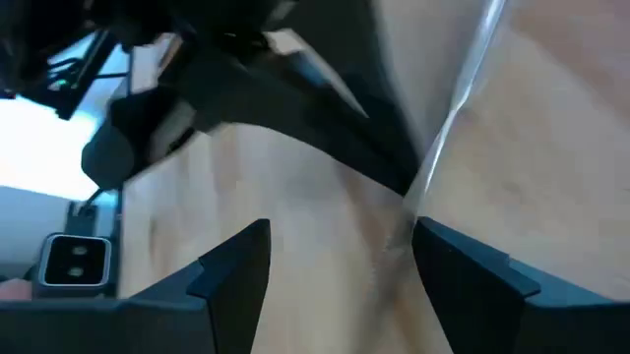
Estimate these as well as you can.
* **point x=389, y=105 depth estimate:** 11cm
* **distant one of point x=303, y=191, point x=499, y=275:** point x=303, y=191
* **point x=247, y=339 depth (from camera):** 8cm
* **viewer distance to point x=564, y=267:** 8cm
